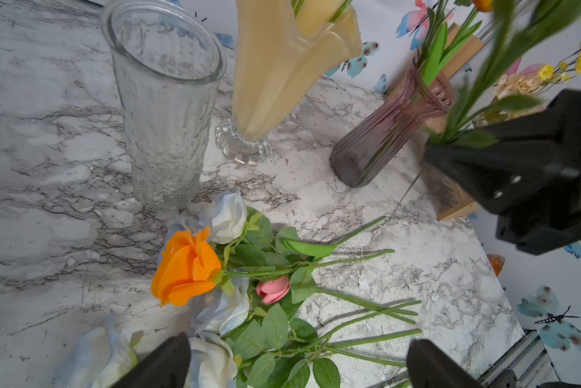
**A rope from the camera is just long enough to reach the purple vase. Would it reach the orange bloom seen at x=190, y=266 too?**
yes

**Counting objects from the left edge of the photo, would the purple vase be counted before the orange bloom?**
no

**If someone accidentally deleted half the image and the orange bloom vanished, which half went, left or right?**
left

**Counting pixel rows from the top of the image, which of the purple vase or the orange bloom has the higher row index?**
the orange bloom

**Which way, right or left, would I slide the gripper in a photo edit to move it toward the purple vase?**
right

**Suppose the image is rotated 180 degrees. Which of the purple vase or the orange bloom would end up nearer the top edge?**
the orange bloom

